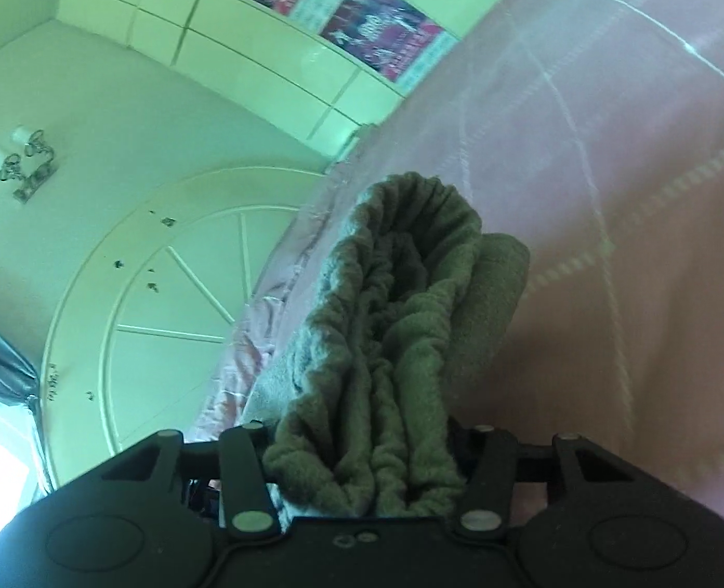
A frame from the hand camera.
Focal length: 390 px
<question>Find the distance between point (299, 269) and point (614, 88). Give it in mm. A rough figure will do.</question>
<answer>892</answer>
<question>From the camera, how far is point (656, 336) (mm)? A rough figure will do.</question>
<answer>152</answer>
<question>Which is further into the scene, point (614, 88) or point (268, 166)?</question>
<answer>point (268, 166)</answer>
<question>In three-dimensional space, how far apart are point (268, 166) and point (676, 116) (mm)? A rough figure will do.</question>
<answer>1800</answer>
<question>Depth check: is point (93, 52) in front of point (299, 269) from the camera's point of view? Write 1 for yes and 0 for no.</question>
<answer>0</answer>
